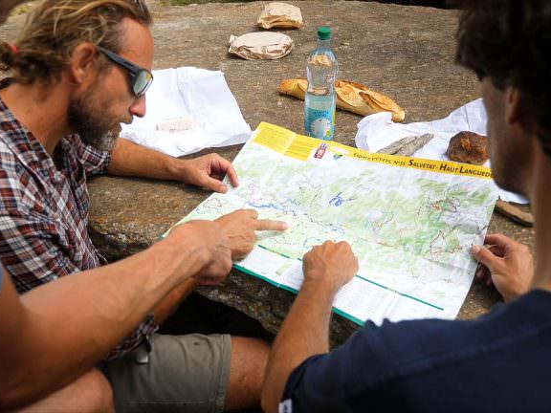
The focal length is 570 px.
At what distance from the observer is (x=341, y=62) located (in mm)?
3146

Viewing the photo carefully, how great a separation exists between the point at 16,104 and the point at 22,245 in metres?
0.45

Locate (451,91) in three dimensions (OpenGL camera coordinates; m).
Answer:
(0.86, 0.56, -2.76)

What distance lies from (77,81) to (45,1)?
281mm

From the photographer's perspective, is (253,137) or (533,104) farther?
(253,137)

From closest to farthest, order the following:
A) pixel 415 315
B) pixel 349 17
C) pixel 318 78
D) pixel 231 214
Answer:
pixel 415 315 < pixel 231 214 < pixel 318 78 < pixel 349 17

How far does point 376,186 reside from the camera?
6.12 ft

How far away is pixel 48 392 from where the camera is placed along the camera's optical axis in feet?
3.81

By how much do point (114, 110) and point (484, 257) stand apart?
3.95 feet

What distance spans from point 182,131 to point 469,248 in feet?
4.17

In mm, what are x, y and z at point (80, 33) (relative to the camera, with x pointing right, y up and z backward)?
(-583, 517, -1700)

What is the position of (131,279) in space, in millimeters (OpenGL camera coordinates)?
(-330, -168, -1301)

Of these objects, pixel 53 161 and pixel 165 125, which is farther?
pixel 165 125

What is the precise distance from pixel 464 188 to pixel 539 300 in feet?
3.36

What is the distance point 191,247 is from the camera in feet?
4.87

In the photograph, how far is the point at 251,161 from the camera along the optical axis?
2.03 metres

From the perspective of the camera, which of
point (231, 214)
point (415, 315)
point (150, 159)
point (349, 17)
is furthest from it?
point (349, 17)

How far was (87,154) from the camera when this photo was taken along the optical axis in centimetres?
202

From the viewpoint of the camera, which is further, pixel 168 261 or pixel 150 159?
pixel 150 159

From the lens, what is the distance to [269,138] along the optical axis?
2133 mm

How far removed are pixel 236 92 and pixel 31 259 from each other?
5.20ft

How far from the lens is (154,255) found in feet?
4.60

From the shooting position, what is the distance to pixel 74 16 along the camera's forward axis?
66.9 inches
